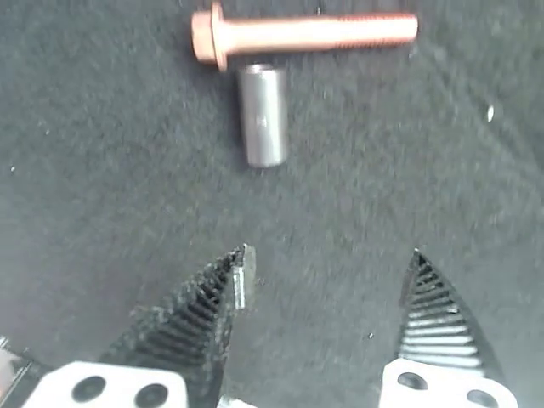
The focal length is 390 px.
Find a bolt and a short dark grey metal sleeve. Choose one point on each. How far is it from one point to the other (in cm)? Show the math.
Bolt: pixel (219, 37), depth ≈ 13.6 cm
Short dark grey metal sleeve: pixel (261, 82), depth ≈ 14.0 cm
Gap in the image plane ≈ 2.0 cm
Depth gap = 14.0 - 13.6 = 0.4 cm
Distance = √(gap in the image plane² + depth gap²) = √(2.0² + 0.4²) = 2.0 cm
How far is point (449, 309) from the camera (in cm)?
9.5
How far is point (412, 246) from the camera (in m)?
0.191
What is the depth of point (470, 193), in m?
0.178
